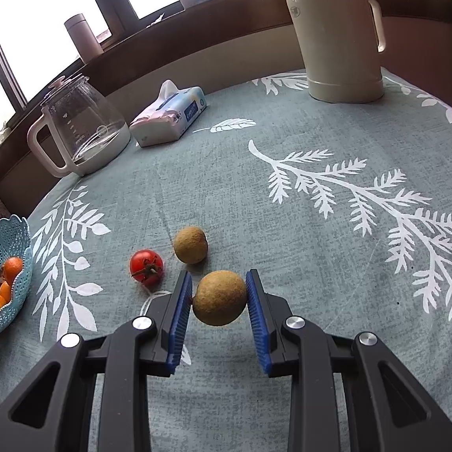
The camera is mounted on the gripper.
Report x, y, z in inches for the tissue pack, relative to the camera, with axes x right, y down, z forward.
(-2.7, -6.8, 14.3)

